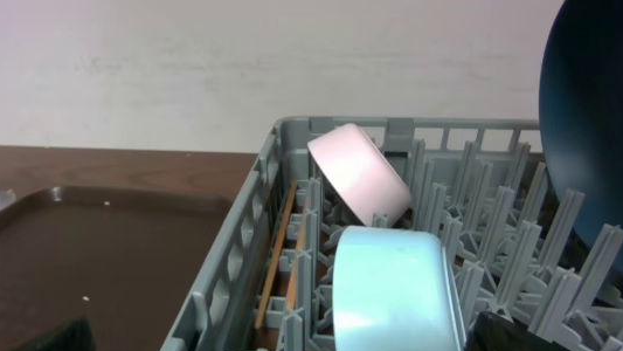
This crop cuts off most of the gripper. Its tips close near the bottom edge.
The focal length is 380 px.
1. How far am I from the light blue bowl at (396, 309), measured at the fingertips, in m?
0.090 meters from the fingertips.
